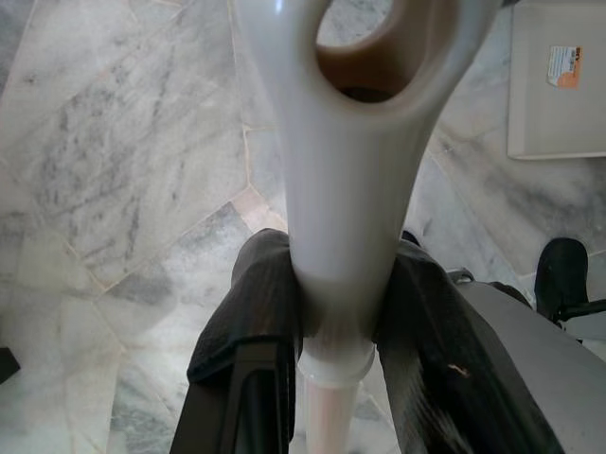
Of the two, the surface at [351, 17] and the white broom handle located at [347, 189], which is closest to the camera? Answer: white broom handle located at [347, 189]
What depth would a depth sensor at the camera report for the surface at [247, 117], in inches? Roughly is fine. Answer: 26
What's the camera depth reading for the surface at [26, 254], in inches? Roughly is fine. Answer: 29
